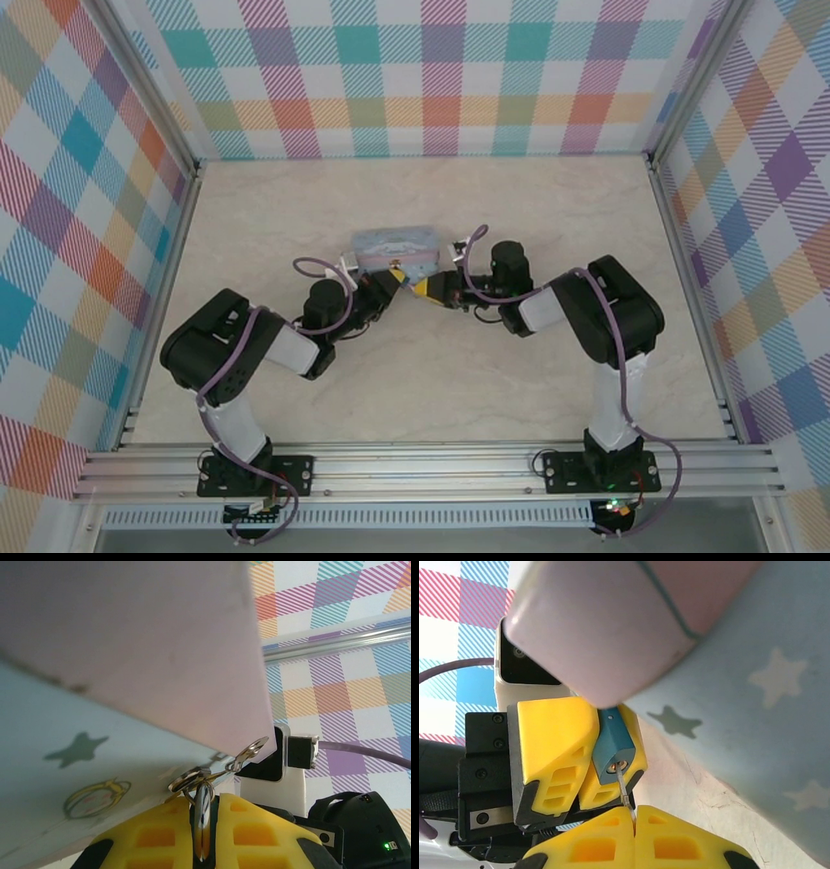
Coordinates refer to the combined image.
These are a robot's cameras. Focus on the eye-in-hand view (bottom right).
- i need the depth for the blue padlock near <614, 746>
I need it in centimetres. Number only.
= 10
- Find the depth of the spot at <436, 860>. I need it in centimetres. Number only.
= 35
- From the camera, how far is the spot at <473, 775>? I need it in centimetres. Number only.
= 15
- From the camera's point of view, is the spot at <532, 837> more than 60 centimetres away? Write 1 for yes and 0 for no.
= 0
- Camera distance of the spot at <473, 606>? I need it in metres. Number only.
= 0.58
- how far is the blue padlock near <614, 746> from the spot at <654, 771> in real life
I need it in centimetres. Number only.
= 23
